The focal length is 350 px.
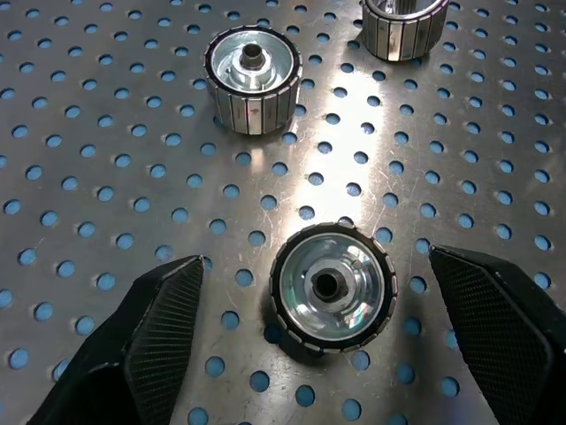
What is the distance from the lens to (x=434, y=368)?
111mm

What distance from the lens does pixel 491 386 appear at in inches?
3.00

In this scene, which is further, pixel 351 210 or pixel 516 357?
pixel 351 210

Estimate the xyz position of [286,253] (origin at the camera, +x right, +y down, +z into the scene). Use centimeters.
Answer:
(0.1, 1.2, 10.4)

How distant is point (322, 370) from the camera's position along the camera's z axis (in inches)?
4.32

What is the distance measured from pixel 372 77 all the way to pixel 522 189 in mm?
76

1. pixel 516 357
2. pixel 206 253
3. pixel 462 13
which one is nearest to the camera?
pixel 516 357

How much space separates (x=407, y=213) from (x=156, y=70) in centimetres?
11.9

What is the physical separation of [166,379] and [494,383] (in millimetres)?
71

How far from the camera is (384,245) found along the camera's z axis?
125 mm

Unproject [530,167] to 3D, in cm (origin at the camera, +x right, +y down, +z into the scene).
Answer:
(9.9, -1.9, 13.9)

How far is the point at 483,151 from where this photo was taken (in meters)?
0.140

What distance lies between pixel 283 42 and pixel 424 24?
2.55 inches

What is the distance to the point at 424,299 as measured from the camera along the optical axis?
119mm

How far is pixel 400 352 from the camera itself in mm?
112

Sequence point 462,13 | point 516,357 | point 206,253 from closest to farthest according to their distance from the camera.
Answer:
1. point 516,357
2. point 206,253
3. point 462,13

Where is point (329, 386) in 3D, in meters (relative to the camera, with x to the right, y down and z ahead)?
(0.014, 0.054, 0.108)

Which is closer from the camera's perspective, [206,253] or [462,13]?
[206,253]

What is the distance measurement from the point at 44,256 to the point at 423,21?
0.173 m

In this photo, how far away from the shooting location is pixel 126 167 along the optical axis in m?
0.131

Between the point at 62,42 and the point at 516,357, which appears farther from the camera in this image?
the point at 62,42

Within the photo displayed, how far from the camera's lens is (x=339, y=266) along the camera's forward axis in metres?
0.103

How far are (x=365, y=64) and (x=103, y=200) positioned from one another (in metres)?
0.122
